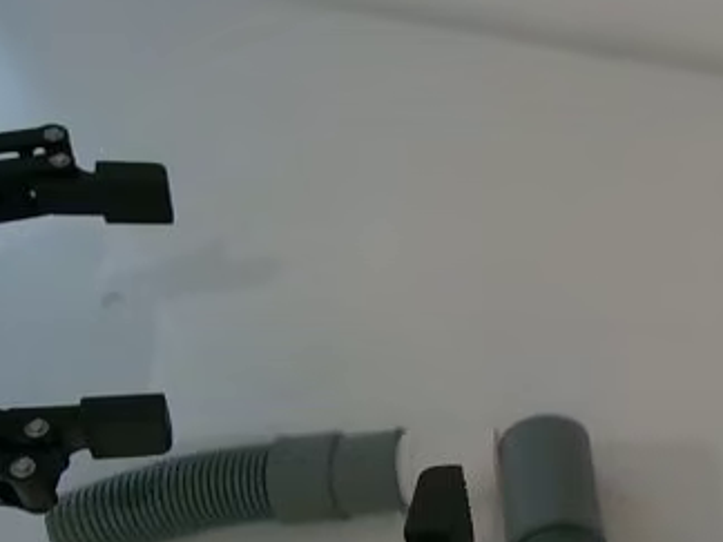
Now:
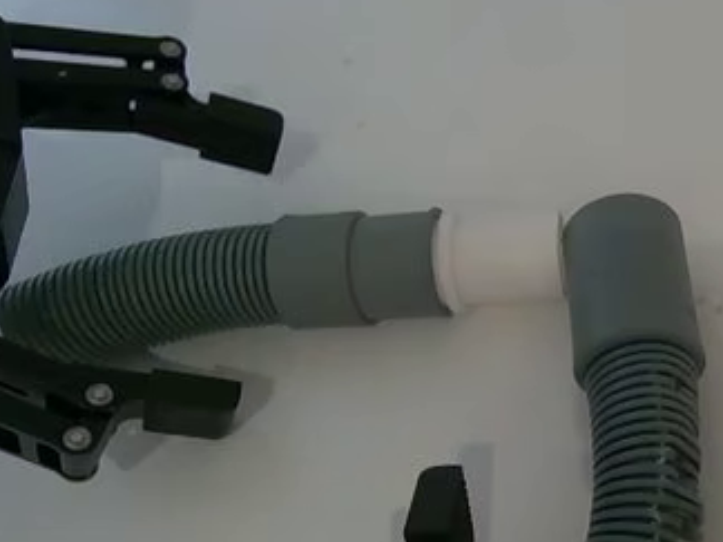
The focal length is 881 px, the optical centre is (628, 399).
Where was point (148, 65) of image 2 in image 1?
moved
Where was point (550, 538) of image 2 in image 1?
out of view
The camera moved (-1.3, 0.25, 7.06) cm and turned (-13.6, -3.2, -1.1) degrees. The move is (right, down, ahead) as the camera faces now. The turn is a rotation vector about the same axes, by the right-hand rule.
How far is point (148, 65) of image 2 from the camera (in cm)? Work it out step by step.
Match in image 1: it moved, so can't triangulate
Depth ~ 19.5 cm
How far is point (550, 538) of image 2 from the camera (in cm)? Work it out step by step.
Match in image 1: out of view, so can't triangulate
Depth ~ 18.8 cm
